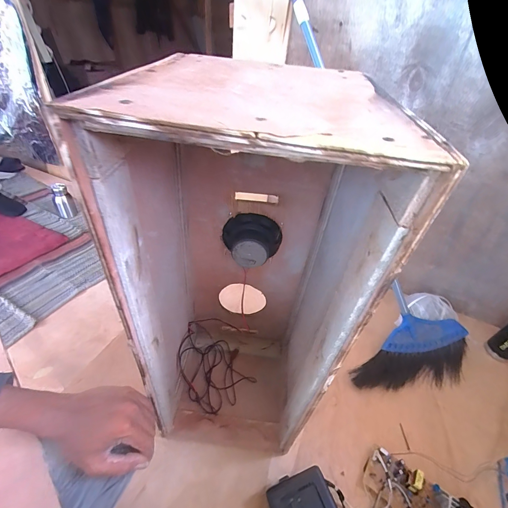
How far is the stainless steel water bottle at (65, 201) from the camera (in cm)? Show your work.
Edge pixels: (55, 183), (71, 218)
Actual span ~ 15.9 cm
Span in the image = sqrt((71 - 55)**2 + (218 - 183)**2) = 38 px
Focal length ~ 280 px
Distance = focal length * actual span / span in the image = 280 * 15.9 / 38 = 117.2 cm
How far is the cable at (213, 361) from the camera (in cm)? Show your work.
Edge pixels: (189, 322), (216, 415)
Actual span ~ 23.2 cm
Span in the image = sqrt((216 - 189)**2 + (415 - 322)**2) = 97 px
Distance = focal length * actual span / span in the image = 280 * 23.2 / 97 = 67.0 cm
